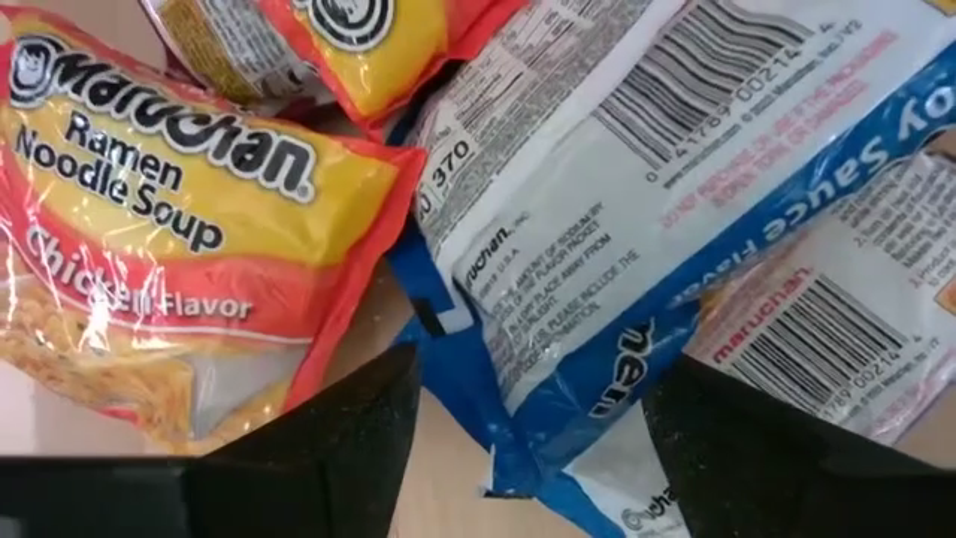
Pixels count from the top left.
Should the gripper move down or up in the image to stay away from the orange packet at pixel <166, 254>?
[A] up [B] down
B
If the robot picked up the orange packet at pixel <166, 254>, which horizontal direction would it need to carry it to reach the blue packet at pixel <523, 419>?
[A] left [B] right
B
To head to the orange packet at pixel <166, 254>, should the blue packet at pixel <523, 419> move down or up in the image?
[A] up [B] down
A
